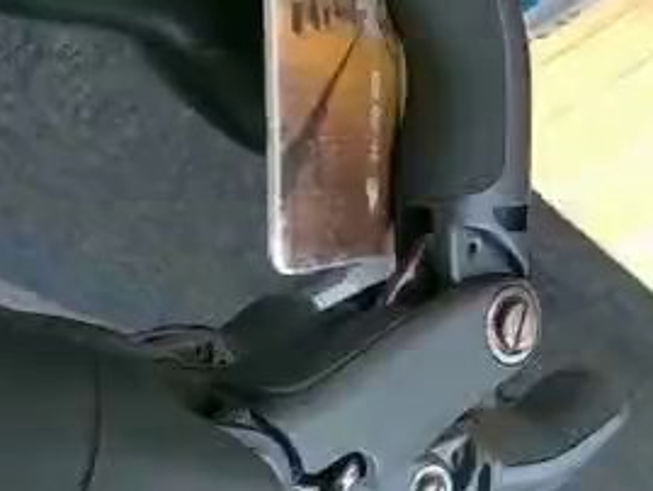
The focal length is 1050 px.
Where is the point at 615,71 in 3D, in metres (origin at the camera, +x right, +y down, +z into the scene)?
(0.066, -0.040, 0.234)

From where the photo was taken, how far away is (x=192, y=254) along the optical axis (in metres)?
1.429

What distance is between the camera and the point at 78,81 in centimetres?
117.6

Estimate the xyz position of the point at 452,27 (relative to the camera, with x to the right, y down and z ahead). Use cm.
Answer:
(1.5, -2.6, 12.0)

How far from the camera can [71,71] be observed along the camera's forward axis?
45.80 inches

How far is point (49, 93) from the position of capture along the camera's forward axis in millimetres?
1190

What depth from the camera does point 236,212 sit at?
1.358 meters

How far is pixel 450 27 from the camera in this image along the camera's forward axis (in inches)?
4.74

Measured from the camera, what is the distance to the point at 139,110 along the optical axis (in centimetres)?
121.3

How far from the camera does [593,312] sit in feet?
5.156

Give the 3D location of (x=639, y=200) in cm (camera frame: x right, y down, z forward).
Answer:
(8.1, -1.2, 26.7)

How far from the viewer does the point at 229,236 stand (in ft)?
4.592
